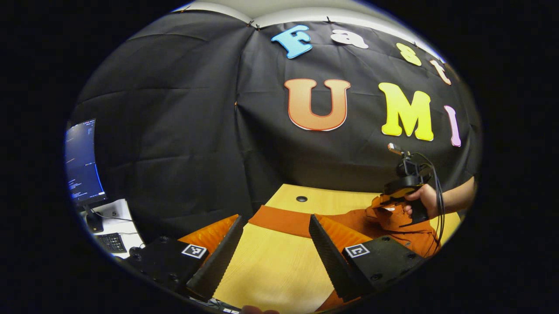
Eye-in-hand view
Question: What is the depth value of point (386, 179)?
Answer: The scene depth at point (386, 179) is 55.6 centimeters.

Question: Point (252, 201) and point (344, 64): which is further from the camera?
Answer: In terms of distance to the camera, between point (252, 201) and point (344, 64) the larger belongs to point (252, 201).

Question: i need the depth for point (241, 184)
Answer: The distance between the lens and point (241, 184) is 75.9 centimeters.

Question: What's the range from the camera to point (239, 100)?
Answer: The camera is separated from point (239, 100) by 68.5 centimeters.

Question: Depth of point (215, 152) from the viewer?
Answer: From the lens, point (215, 152) is about 63.6 centimeters away.

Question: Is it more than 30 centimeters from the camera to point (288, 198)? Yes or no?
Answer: Yes.

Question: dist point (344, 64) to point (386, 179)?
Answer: The real-world distance between point (344, 64) and point (386, 179) is approximately 71.1 centimeters.

